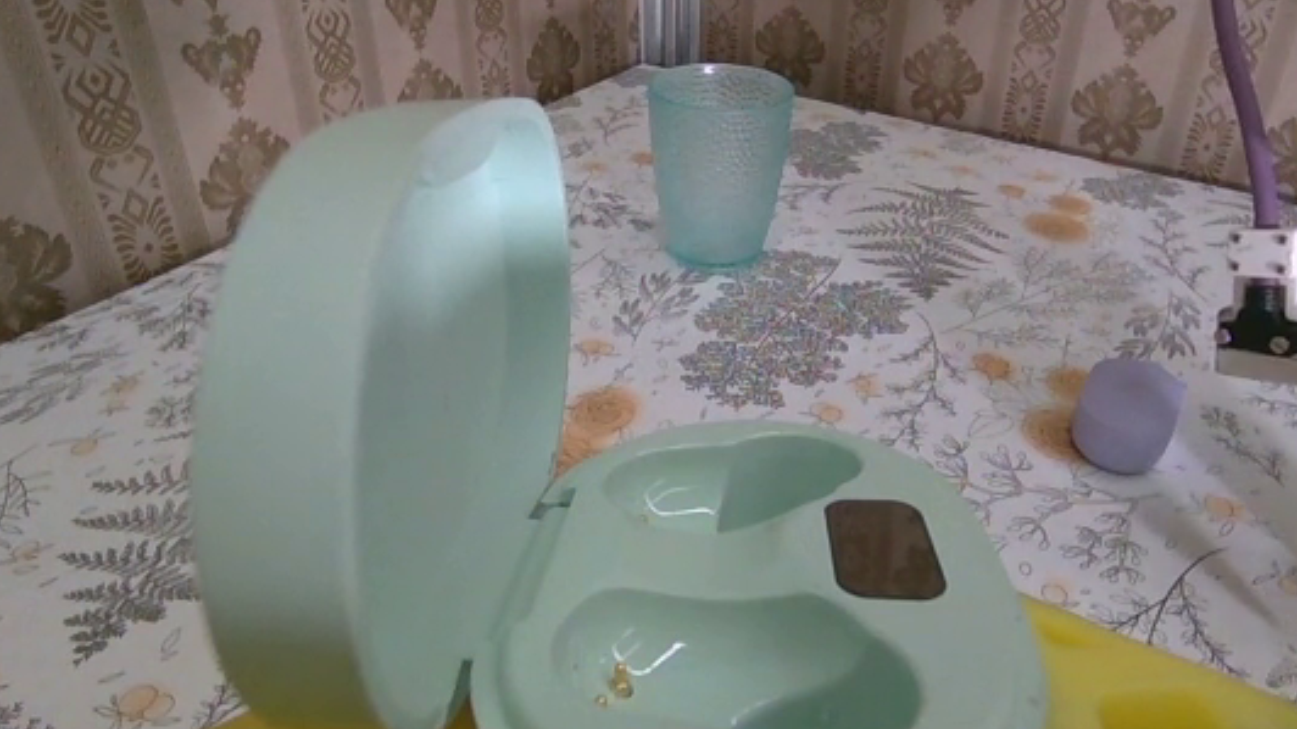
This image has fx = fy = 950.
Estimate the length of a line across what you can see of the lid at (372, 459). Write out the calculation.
Real size ≈ 3.8 cm
Opposite edges: (337, 728), (419, 107)
Size in pixels = sqrt((419 - 337)^2 + (728 - 107)^2) = 626 px
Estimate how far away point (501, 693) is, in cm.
6.1
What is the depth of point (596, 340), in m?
0.463
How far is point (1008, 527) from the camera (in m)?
0.365
